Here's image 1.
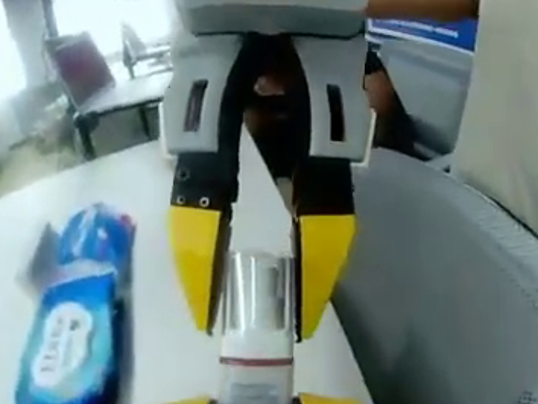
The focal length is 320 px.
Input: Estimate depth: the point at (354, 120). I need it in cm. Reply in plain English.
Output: It's 12.5 centimeters away.
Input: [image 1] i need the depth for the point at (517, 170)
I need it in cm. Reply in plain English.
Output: Looks like 18.1 centimeters.
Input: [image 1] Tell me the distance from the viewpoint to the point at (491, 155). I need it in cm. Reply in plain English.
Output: Depth: 21.1 centimeters.
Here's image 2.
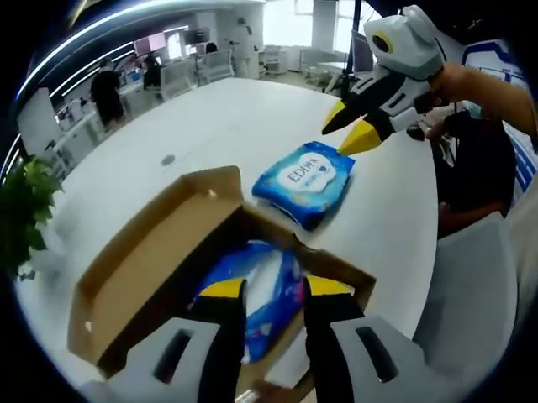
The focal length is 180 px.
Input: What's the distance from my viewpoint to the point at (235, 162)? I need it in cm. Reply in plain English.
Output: It's about 35.9 centimeters away.
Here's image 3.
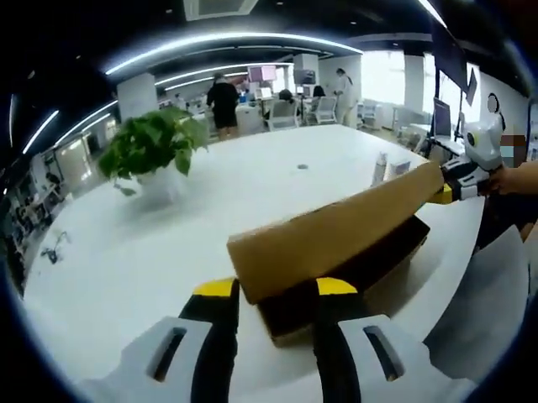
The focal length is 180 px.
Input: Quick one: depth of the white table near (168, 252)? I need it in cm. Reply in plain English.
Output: 32.9 centimeters or so.
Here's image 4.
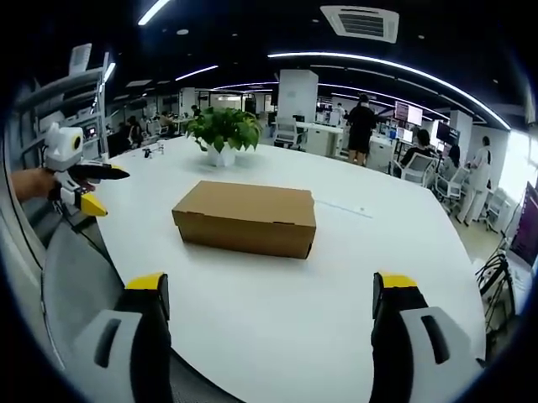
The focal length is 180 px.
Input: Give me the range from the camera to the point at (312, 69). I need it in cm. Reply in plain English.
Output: 455.2 centimeters.
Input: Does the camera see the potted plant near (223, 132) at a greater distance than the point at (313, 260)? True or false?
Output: true
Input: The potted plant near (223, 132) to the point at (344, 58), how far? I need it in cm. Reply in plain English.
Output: About 491.7 centimeters, straight-line.
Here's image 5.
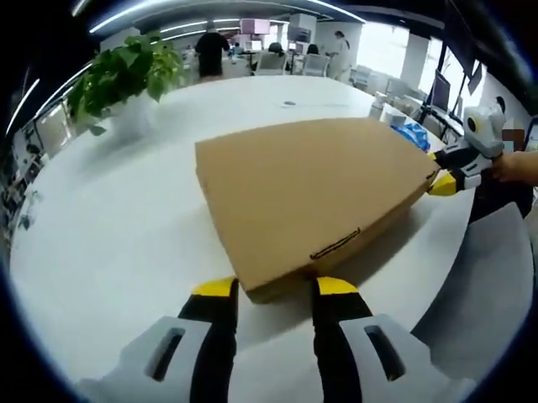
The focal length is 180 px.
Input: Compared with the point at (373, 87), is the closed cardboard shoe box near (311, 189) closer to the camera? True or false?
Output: true
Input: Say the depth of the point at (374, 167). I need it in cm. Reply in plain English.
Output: 15.3 centimeters or so.
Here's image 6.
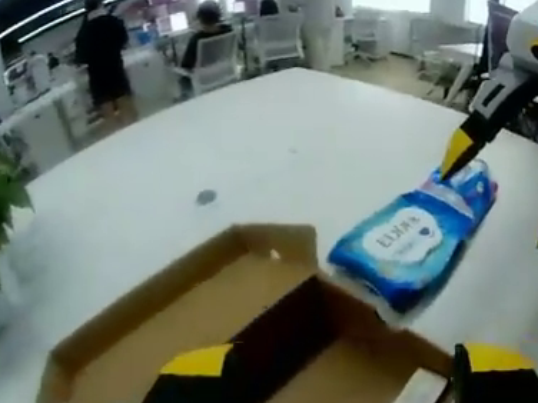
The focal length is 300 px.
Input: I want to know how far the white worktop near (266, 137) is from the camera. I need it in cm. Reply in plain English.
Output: I'd estimate 66.9 centimeters.
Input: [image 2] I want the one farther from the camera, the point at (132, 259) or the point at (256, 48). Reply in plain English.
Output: It would be the point at (256, 48).
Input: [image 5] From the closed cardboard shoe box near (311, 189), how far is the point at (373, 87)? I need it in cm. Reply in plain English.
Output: Roughly 525.2 centimeters in a straight line.
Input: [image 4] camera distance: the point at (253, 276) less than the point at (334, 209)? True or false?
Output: true
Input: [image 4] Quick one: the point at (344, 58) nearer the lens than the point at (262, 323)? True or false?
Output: false
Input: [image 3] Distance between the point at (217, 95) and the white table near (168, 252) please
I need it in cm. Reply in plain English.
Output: About 266.1 centimeters.
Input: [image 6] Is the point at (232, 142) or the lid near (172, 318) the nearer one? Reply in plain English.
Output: The lid near (172, 318), it seems.
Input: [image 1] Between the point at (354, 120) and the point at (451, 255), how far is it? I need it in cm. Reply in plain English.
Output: Straight line: 17.3 centimeters.
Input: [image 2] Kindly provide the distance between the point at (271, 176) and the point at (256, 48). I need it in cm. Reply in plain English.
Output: Somewhere around 449.4 centimeters.
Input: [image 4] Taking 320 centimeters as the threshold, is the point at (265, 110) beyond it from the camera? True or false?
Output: true
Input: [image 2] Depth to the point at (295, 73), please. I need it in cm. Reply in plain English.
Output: Looks like 396.6 centimeters.
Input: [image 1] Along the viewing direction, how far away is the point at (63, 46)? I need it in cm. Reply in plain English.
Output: Maybe 70.3 centimeters.
